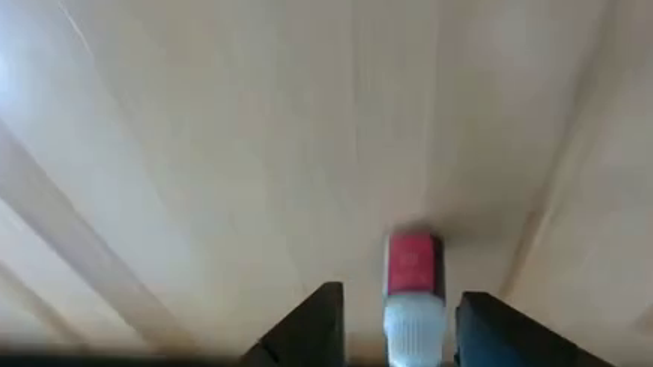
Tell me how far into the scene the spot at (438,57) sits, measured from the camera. about 10.5 centimetres
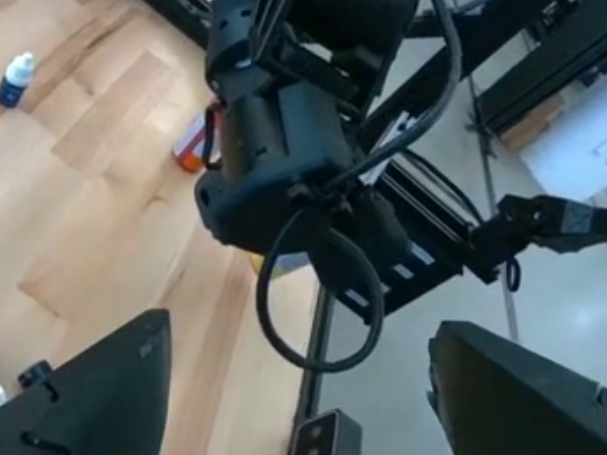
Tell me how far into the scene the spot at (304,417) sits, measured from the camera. about 46.0 centimetres
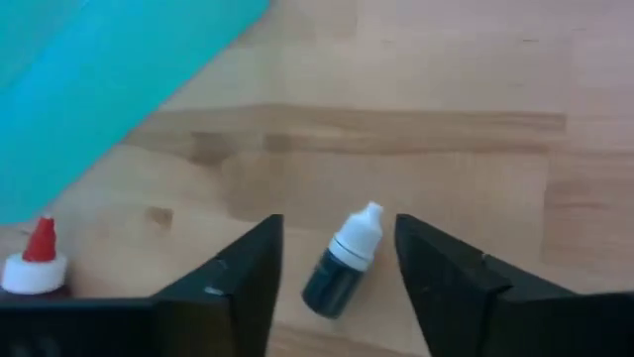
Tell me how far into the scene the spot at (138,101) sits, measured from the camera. about 18.8 centimetres
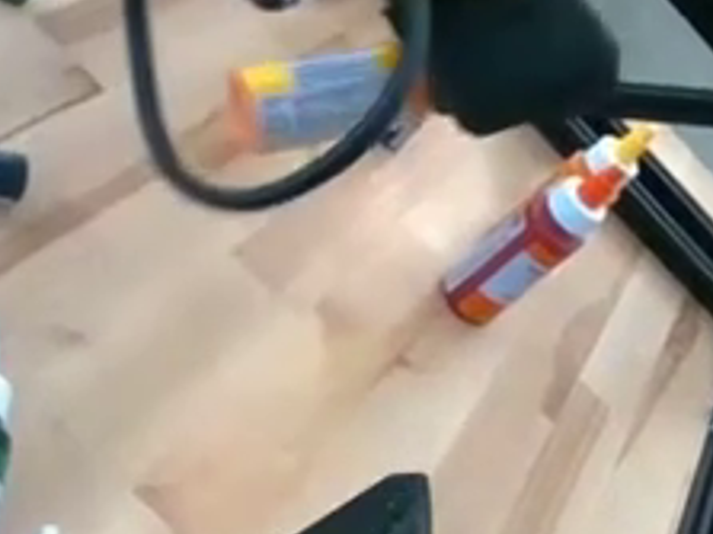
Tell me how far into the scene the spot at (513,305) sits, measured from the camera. about 57.8 centimetres
